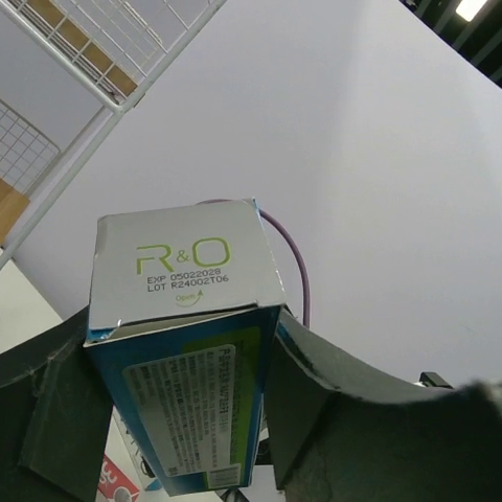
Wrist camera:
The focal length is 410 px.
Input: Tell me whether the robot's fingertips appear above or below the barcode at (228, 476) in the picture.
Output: above
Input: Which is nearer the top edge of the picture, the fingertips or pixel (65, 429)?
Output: the fingertips
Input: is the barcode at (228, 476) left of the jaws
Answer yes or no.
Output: no
